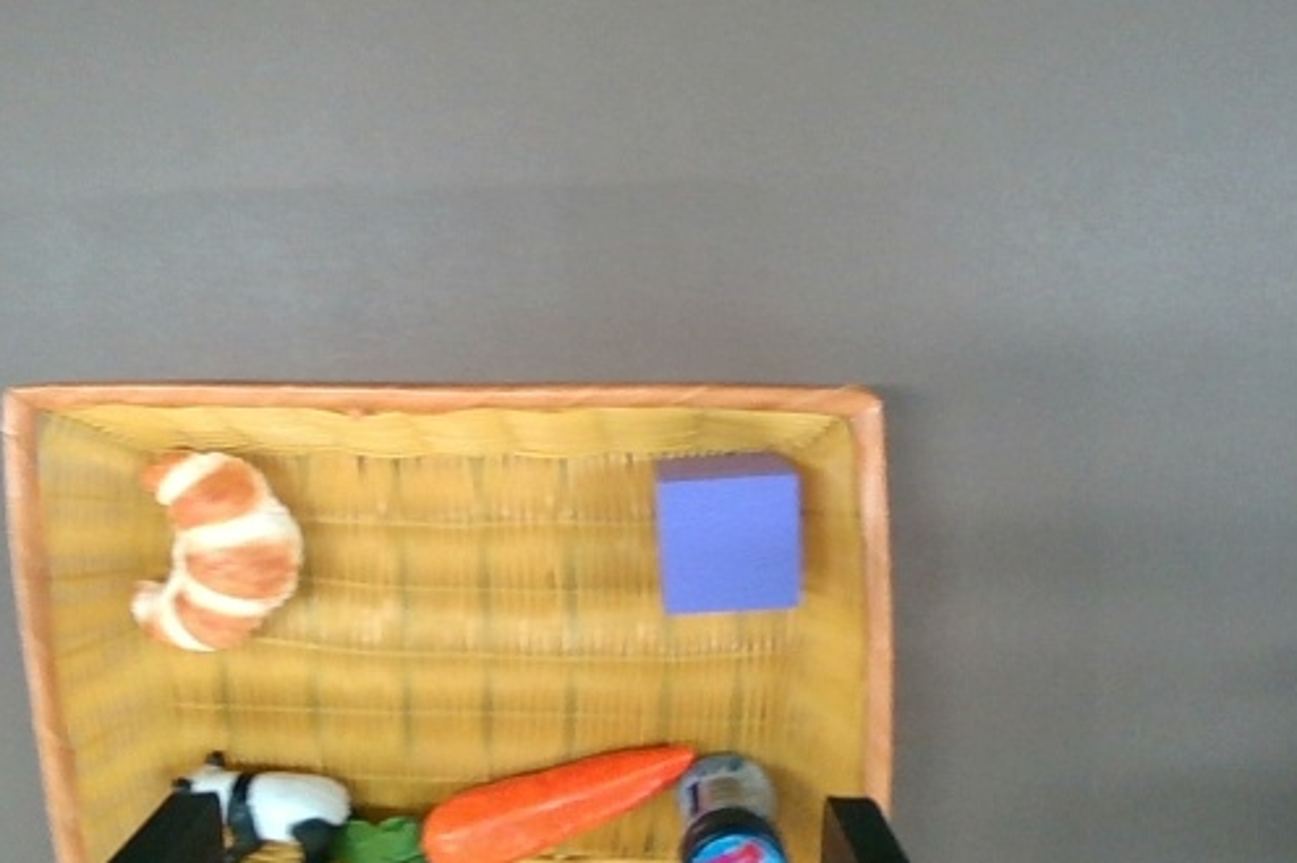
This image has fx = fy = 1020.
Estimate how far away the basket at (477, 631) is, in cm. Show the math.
True span ≈ 39.7 cm
Opposite edges: (30, 686), (890, 686)
Span in the image = 890 − 30 = 860 px
Depth = focal length × true span / span in the image = 1020 × 39.7 / 860 = 47.1 cm
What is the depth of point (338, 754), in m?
0.535
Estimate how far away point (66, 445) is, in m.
0.476
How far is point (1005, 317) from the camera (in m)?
0.488
